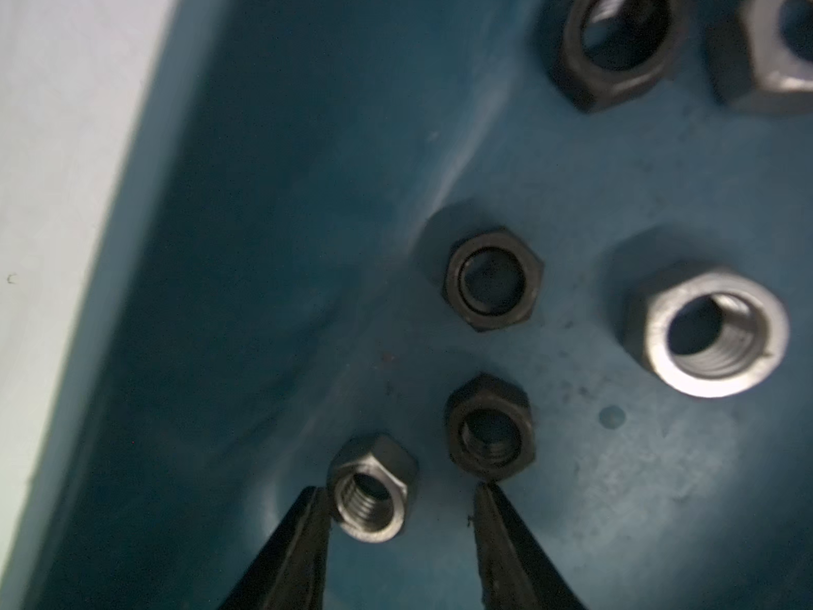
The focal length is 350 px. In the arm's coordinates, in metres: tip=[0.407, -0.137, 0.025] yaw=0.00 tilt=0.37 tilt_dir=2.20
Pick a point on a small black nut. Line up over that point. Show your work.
Small black nut: pixel (604, 75)
Where the gripper would land: (392, 499)
Gap right in the picture ~ 0.042 m
Gap up in the picture ~ 0.093 m
Picture right, in the arm's axes = (cos(yaw), sin(yaw)) = (cos(0.00), sin(0.00)) = (1.000, 0.000)
Picture up, in the arm's axes = (-sin(yaw), cos(yaw)) = (0.000, 1.000)
Move = gap right * picture right + gap up * picture up = 0.042 * (1.000, 0.000) + 0.093 * (0.000, 1.000) = (0.042, 0.093) m
Goal = tip + move = (0.407, -0.137) + (0.042, 0.093) = (0.449, -0.044) m
Distance to move = sqrt(0.042**2 + 0.093**2) = 0.102 m
Lined up to begin with (within 0.02 m)? 0.102 >= 0.02, so no
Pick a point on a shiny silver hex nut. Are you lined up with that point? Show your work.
Shiny silver hex nut: pixel (765, 79)
Where the gripper would land: (392, 499)
Gap right in the picture ~ 0.068 m
Gap up in the picture ~ 0.091 m
Picture right, in the arm's axes = (cos(yaw), sin(yaw)) = (cos(0.00), sin(0.00)) = (1.000, 0.000)
Picture up, in the arm's axes = (-sin(yaw), cos(yaw)) = (0.000, 1.000)
Move = gap right * picture right + gap up * picture up = 0.068 * (1.000, 0.000) + 0.091 * (0.000, 1.000) = (0.068, 0.091) m
Goal = tip + move = (0.407, -0.137) + (0.068, 0.091) = (0.475, -0.046) m
Distance to move = sqrt(0.068**2 + 0.091**2) = 0.114 m
Lined up (within 0.02 m)? 0.114 >= 0.02, so no
